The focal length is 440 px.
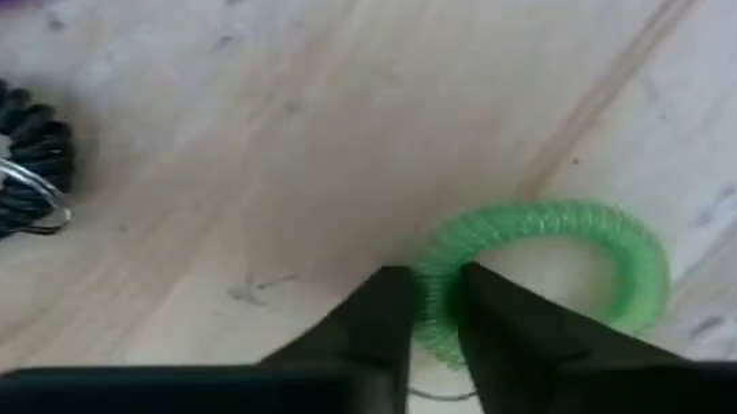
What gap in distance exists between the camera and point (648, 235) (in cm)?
9.9

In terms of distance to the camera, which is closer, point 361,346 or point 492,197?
point 361,346

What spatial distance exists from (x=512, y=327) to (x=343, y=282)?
0.05 meters

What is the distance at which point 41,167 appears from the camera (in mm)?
86

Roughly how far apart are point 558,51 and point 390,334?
0.217 ft

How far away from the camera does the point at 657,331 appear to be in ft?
0.37

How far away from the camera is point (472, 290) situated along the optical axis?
85 millimetres

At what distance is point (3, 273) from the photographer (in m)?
0.10

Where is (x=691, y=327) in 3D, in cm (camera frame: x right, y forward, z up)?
(8.4, 11.3, -3.1)

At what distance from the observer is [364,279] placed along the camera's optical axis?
0.337ft

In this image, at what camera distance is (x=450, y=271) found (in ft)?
0.32

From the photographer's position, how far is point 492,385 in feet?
0.24

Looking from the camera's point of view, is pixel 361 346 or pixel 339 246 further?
pixel 339 246

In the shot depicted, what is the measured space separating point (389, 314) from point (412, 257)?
0.03 m

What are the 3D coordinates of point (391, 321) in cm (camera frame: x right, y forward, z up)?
(0.4, 7.1, -1.8)

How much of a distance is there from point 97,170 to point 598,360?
0.10 metres

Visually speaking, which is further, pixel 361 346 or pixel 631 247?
pixel 631 247

